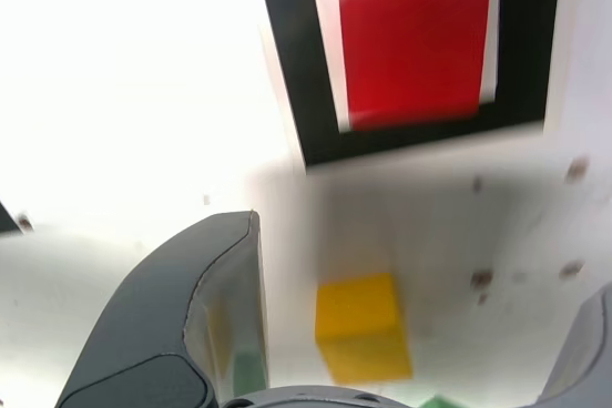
How wide is the yellow cube, so I know how far to open the claw?
Options: 6.5 centimetres | 4.1 centimetres

4.1 centimetres

